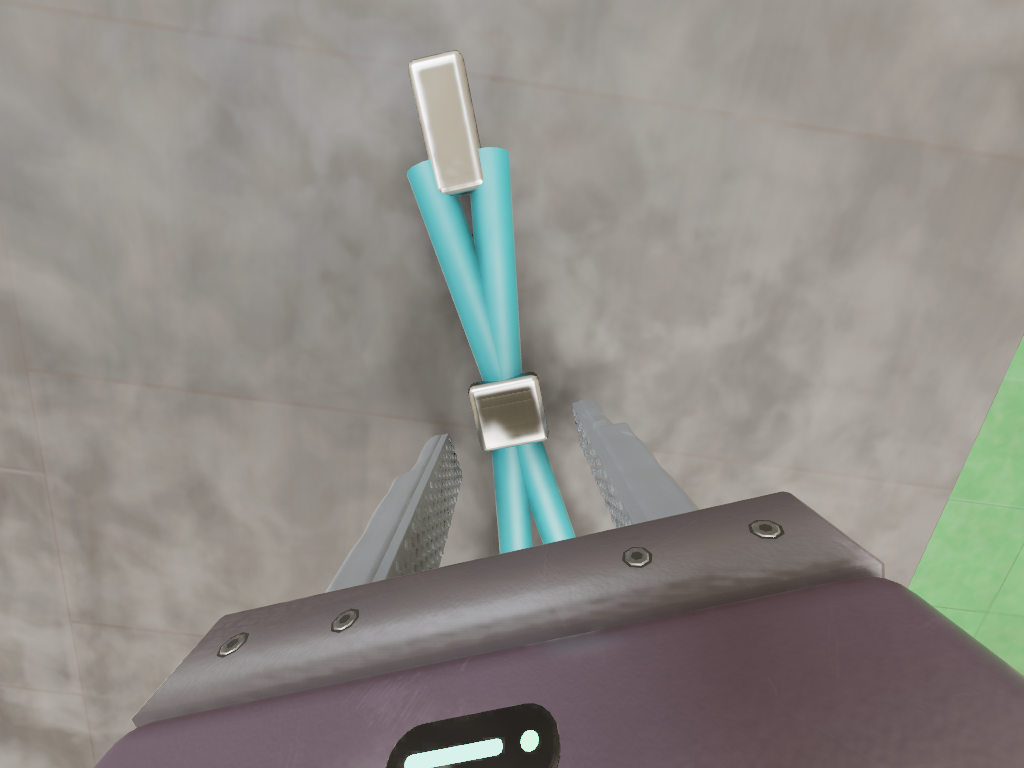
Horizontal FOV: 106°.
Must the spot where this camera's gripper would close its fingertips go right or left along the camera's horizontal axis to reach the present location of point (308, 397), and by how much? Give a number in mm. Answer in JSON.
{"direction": "left", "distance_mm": 108}

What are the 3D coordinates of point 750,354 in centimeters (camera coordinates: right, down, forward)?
(12.1, -1.5, 19.6)

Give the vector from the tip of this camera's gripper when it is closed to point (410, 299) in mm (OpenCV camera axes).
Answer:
(-52, -69, 6)

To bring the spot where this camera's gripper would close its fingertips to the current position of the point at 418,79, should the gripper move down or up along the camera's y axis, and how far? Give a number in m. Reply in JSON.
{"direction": "up", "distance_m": 0.132}

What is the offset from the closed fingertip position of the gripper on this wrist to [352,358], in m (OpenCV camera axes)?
(-0.083, -0.040, 0.013)

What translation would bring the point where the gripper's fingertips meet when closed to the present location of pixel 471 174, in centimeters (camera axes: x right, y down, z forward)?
(-1.7, -10.3, -4.3)

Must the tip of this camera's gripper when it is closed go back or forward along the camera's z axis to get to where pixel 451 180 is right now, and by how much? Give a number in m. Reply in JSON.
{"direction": "back", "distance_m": 0.043}

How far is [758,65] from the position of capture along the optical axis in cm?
16.5

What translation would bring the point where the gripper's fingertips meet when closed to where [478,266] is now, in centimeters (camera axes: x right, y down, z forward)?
(-1.5, -7.3, -3.2)

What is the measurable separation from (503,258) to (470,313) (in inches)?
0.97

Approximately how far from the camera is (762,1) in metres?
0.160

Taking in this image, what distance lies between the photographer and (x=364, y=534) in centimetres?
11.3

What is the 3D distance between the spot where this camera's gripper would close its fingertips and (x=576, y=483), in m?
0.053

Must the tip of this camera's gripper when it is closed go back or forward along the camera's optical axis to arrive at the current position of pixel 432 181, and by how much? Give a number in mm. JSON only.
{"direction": "back", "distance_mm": 42}

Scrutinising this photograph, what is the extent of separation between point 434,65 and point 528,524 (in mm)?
184

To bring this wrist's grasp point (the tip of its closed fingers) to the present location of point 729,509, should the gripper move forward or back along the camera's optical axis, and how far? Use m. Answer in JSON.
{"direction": "back", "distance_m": 0.116}

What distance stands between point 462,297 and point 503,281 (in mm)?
17

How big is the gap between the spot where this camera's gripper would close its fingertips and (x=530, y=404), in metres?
0.031

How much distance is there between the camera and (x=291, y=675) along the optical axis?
0.058 metres

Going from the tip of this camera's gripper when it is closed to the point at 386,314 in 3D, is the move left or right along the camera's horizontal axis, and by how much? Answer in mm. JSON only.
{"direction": "left", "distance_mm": 64}
